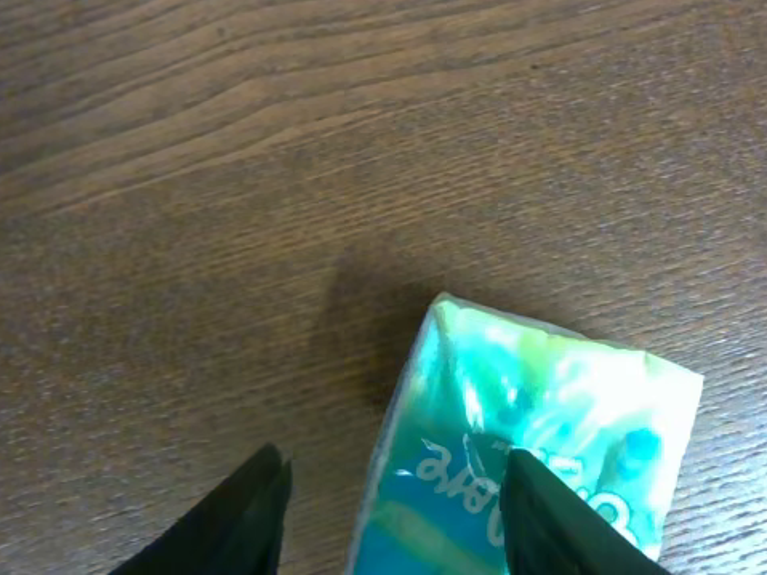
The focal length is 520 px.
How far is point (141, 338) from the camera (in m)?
0.121
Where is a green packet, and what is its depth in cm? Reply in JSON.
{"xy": [511, 385], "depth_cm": 9.4}
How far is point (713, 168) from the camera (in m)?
0.122
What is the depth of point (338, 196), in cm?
12.3
